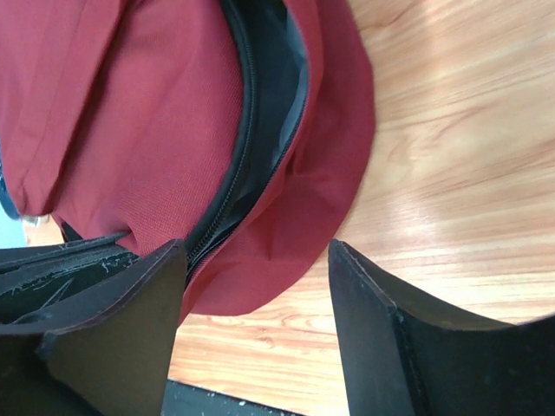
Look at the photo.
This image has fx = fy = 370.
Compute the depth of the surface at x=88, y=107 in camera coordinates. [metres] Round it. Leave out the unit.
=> 0.25
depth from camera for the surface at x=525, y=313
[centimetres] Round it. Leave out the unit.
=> 19
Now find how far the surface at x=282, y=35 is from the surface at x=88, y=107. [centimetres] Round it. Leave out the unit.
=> 15
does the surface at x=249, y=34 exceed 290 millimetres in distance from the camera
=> Nope
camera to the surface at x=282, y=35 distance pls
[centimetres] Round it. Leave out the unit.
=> 18
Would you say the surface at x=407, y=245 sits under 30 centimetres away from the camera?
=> Yep
